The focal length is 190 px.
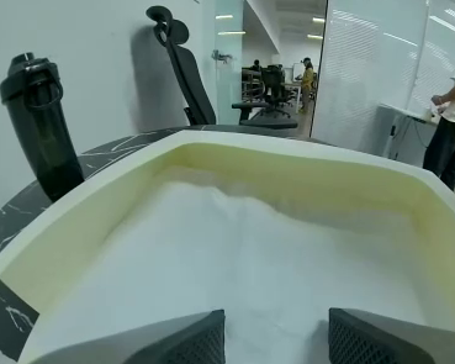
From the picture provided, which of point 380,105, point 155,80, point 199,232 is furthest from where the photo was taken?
point 380,105

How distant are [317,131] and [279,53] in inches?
108.01

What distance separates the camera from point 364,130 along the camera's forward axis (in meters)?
1.743

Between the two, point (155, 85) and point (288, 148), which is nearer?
point (288, 148)

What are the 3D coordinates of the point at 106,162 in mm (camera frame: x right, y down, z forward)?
(-248, -48, 375)

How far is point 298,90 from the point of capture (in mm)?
3906

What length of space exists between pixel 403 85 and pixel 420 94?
21.4cm

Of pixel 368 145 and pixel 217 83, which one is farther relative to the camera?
pixel 368 145

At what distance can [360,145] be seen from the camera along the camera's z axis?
184.6cm

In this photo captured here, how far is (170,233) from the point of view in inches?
6.25

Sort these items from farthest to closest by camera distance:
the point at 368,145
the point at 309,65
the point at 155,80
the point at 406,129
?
the point at 309,65 → the point at 368,145 → the point at 406,129 → the point at 155,80

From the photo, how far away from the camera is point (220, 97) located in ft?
5.179

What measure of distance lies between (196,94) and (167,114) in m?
0.342

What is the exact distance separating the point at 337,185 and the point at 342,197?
0.044 ft

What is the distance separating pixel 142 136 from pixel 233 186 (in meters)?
0.417

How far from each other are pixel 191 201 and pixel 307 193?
113 mm

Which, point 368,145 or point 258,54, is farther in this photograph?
point 258,54

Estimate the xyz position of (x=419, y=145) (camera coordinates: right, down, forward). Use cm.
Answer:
(188.2, -49.7, 131.0)

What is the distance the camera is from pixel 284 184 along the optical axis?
7.00 inches

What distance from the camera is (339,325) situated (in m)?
0.057

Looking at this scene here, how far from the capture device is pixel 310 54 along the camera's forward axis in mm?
3413

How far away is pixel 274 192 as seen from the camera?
0.604ft

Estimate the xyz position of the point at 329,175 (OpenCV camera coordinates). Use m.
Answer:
(0.092, -0.009, 0.155)
